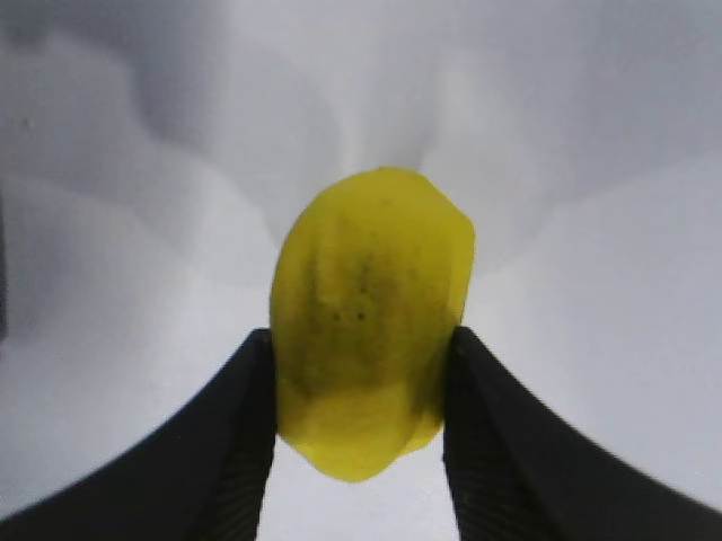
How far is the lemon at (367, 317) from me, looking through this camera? Around 101 mm.
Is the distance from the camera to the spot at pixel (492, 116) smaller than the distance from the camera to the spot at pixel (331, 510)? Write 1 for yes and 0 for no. 1
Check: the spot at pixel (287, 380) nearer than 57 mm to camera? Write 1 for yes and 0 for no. 0
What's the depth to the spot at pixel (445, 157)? Around 164 mm.
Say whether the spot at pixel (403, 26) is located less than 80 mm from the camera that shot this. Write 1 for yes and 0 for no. 0
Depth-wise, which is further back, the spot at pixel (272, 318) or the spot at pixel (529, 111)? The spot at pixel (529, 111).
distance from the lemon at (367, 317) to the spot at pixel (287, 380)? Around 22 mm.
